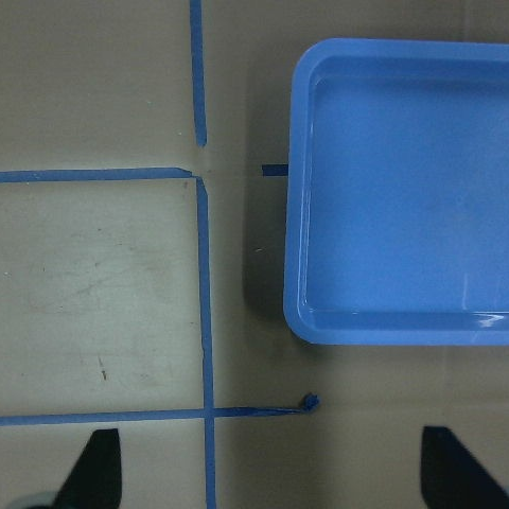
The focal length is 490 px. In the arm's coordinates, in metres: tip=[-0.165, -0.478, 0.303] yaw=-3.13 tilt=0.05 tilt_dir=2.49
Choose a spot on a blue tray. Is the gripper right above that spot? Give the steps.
Blue tray: at (428, 220)
Spot straight below the gripper: (236, 269)
Error right in the image: about 0.183 m
Error up in the image: about 0.044 m
Image right, in the arm's axes = (cos(yaw), sin(yaw)) = (cos(-3.13), sin(-3.13)) = (-1.000, -0.012)
Image up, in the arm's axes = (-sin(yaw), cos(yaw)) = (0.012, -1.000)
Move = error right * image right + error up * image up = 0.183 * (-1.000, -0.012) + 0.044 * (0.012, -1.000) = (-0.182, -0.046) m
Target = tip + move = (-0.165, -0.478) + (-0.182, -0.046) = (-0.347, -0.524) m
Length of the move = sqrt((-0.182)^2 + (-0.046)^2) = 0.188 m
Lined up (within 0.02 m)? 0.188 >= 0.02, so no
